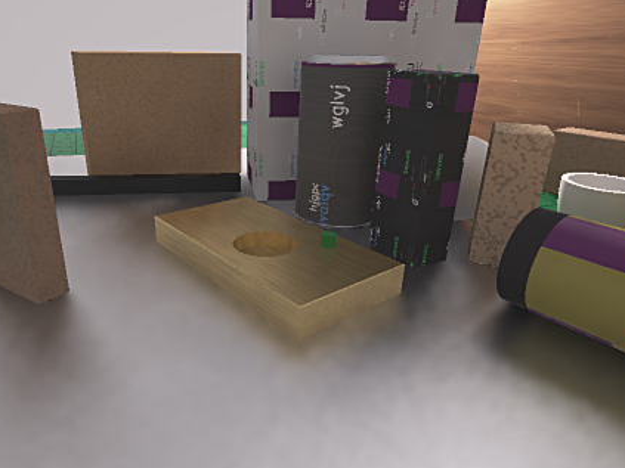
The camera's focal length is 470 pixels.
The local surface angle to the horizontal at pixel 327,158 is 90 deg.
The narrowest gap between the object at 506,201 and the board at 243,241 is 6.9 cm.
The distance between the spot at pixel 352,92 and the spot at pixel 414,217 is 9.4 cm.
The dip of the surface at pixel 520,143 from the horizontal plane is 90 deg.
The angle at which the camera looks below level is 22 deg.
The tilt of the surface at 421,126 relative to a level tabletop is 90 deg.
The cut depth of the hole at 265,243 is 1.0 cm.
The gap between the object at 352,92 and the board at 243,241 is 2.8 cm.
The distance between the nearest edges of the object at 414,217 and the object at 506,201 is 1.4 cm.
